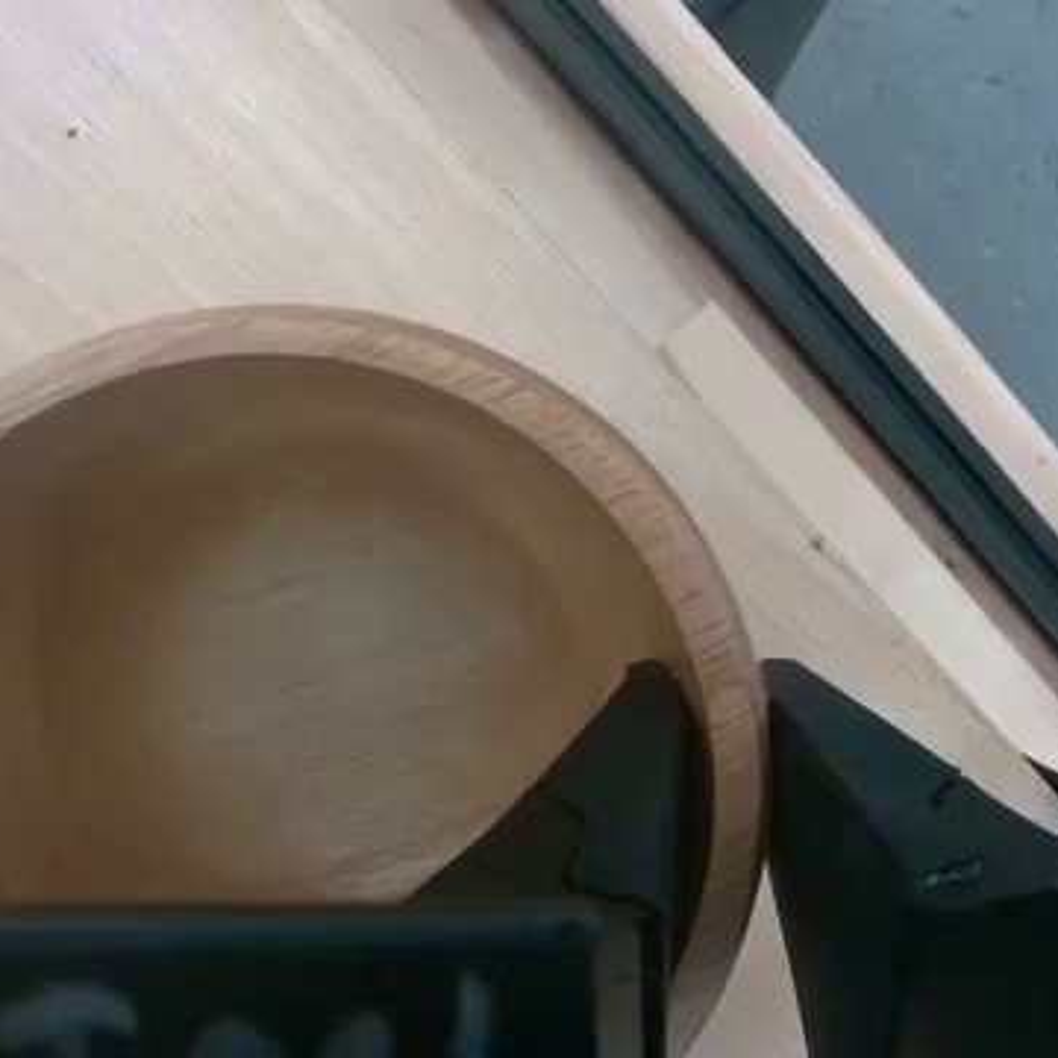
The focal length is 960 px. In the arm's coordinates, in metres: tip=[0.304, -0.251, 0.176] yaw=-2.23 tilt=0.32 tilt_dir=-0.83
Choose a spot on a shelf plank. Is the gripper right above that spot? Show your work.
Shelf plank: at (19, 204)
Where the gripper would land: (703, 696)
Error right in the image ≈ -0.097 m
Error up in the image ≈ 0.066 m
Image right, in the arm's axes = (cos(yaw), sin(yaw)) = (cos(-2.23), sin(-2.23)) = (-0.612, -0.790)
Image up, in the arm's axes = (-sin(yaw), cos(yaw)) = (0.790, -0.612)
Move = error right × image right + error up × image up = -0.097 × (-0.612, -0.790) + 0.066 × (0.790, -0.612) = (0.112, 0.036) m
Goal = tip + move = (0.304, -0.251) + (0.112, 0.036) = (0.416, -0.215) m
Distance to move = √(0.112² + 0.036²) = 0.118 m
Lined up (within 0.02 m)? 0.118 ≥ 0.02, so no
